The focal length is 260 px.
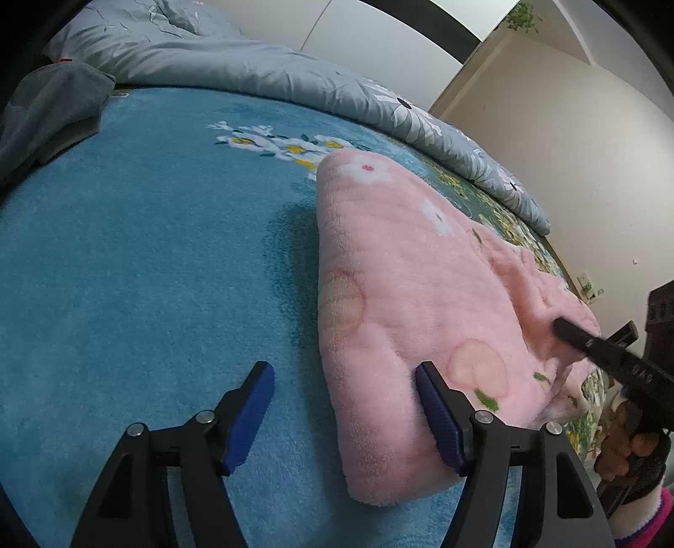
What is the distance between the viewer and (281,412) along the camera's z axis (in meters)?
0.113

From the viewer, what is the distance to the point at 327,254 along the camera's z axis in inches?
5.36

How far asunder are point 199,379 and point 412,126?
58.0 centimetres

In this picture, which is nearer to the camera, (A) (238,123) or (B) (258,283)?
(B) (258,283)

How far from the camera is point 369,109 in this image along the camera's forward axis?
413 millimetres

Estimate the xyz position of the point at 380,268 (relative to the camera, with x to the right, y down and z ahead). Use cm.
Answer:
(1.9, -1.4, 12.6)

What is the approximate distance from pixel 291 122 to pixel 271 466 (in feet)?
1.324

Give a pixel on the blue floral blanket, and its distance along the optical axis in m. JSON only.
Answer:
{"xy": [148, 274], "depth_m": 0.116}

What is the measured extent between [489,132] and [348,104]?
9.101ft

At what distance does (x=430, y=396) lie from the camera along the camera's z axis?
0.299ft

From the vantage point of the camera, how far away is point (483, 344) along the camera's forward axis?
126mm

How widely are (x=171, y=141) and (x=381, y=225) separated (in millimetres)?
235

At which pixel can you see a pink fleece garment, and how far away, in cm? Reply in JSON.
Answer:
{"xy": [400, 274], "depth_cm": 12.8}

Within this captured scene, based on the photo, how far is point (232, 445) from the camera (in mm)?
64

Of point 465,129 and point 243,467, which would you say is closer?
point 243,467

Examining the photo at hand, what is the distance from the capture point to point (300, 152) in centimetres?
27.0

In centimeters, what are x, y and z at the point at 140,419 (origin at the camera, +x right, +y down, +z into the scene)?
(-8.7, 5.3, 7.7)

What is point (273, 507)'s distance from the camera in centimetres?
8.2

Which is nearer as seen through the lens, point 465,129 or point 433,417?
point 433,417
